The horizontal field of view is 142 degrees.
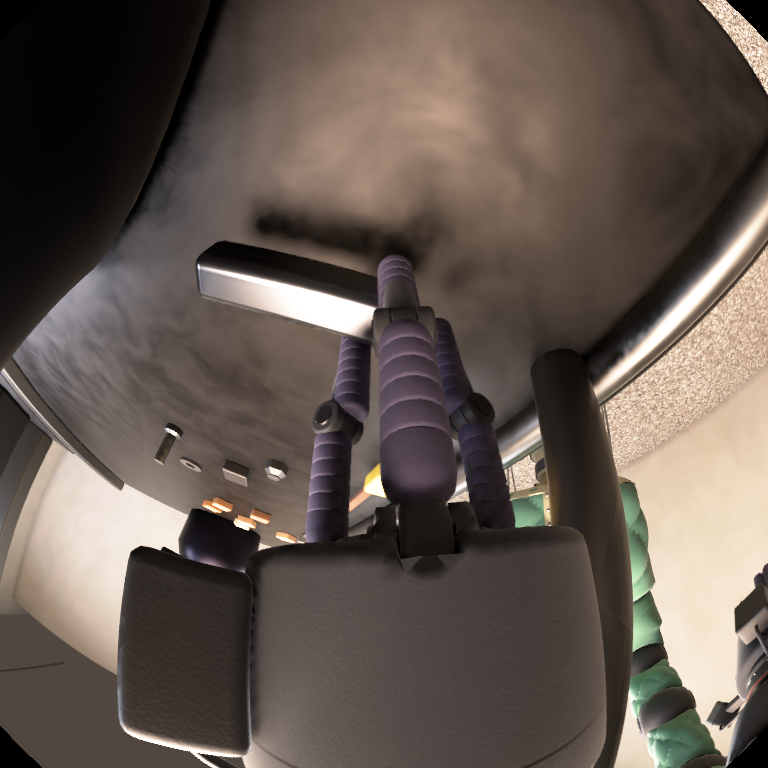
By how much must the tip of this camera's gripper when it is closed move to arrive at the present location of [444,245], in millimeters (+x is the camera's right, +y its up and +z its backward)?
(23, 44, -9)

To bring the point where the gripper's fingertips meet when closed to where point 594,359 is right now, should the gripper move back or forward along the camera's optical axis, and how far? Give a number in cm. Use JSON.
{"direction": "forward", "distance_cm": 3.1}

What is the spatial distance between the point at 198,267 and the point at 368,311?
0.249 feet

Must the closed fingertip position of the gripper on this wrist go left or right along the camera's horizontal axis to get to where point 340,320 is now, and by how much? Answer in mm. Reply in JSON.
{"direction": "left", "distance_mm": 23}

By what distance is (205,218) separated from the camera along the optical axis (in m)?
0.137

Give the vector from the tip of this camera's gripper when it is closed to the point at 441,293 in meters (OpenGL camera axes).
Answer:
(0.025, 0.025, -0.031)

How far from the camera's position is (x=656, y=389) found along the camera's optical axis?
116.2 centimetres

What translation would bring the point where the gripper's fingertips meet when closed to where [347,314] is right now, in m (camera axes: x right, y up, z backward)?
(-0.020, 0.003, 0.012)

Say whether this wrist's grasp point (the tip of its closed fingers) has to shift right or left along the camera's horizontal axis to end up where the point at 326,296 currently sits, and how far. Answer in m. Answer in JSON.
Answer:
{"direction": "left", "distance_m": 0.028}

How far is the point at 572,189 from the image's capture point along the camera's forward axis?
102mm

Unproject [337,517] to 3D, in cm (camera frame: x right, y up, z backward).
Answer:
(-1.4, -4.1, -8.9)

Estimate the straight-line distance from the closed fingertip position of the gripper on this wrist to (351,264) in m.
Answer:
0.052

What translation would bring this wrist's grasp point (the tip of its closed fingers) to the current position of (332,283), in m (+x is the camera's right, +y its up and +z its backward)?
(-0.026, 0.015, 0.016)

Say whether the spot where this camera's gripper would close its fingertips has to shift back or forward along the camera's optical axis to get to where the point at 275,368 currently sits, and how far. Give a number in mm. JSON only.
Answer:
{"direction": "forward", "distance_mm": 100}

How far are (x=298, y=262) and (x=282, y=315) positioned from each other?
0.076 feet

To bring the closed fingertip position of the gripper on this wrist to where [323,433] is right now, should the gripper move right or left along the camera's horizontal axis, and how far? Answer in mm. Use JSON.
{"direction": "left", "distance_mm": 27}

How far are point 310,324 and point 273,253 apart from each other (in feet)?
0.117

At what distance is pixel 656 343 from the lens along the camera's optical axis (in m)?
0.124

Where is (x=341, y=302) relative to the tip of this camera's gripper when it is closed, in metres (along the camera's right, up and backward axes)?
(-0.022, 0.007, 0.015)

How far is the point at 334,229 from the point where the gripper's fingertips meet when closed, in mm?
62
